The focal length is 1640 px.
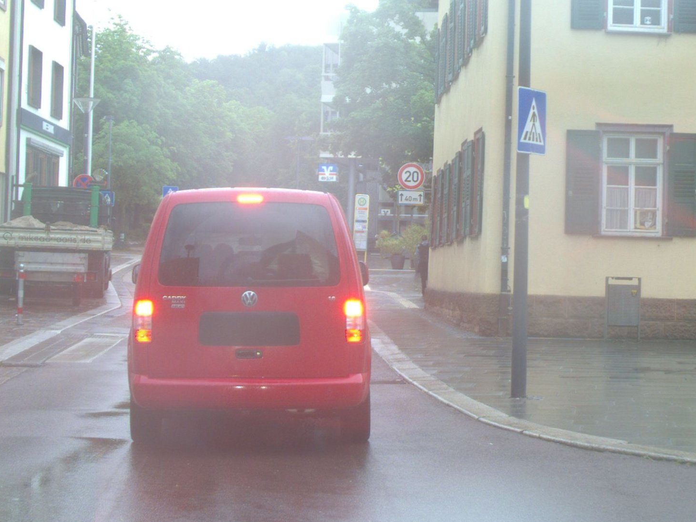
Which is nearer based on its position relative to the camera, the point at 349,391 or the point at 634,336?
the point at 349,391

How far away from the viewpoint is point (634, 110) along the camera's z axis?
79.9 ft

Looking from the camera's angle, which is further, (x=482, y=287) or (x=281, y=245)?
(x=482, y=287)

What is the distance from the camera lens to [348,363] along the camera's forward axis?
11172 mm

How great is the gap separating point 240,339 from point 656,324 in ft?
46.3

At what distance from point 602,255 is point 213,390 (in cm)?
1409

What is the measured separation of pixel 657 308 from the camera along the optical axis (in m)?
24.2

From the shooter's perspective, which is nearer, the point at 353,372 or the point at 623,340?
the point at 353,372

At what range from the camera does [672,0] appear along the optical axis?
96.6ft

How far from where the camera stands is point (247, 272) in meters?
11.1

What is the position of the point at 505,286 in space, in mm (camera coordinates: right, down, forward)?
(2338, 376, 24278)

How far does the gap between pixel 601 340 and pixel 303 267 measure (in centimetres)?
1372

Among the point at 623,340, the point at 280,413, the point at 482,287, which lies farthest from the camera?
the point at 482,287

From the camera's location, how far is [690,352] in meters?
24.2

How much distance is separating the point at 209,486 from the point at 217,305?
1200 millimetres

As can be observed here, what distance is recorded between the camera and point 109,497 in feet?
36.0

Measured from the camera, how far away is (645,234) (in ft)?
80.0

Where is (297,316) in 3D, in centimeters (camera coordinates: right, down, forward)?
(-34, 37, 1112)

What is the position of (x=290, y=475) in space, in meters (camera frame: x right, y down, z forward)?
(-0.39, 1.42, 10.96)

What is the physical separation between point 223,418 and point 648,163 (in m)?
14.5

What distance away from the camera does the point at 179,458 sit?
11170 millimetres

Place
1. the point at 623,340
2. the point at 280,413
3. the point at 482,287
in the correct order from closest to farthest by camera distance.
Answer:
the point at 280,413
the point at 623,340
the point at 482,287

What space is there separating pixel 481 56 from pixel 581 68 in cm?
453
